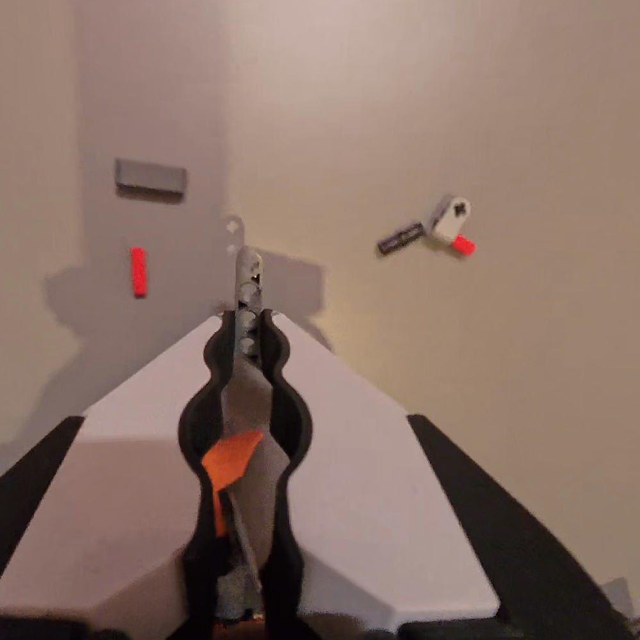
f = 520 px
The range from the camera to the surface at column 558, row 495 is 22 centimeters.
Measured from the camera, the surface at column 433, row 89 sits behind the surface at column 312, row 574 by 12 centimeters.
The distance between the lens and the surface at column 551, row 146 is 20 centimeters.
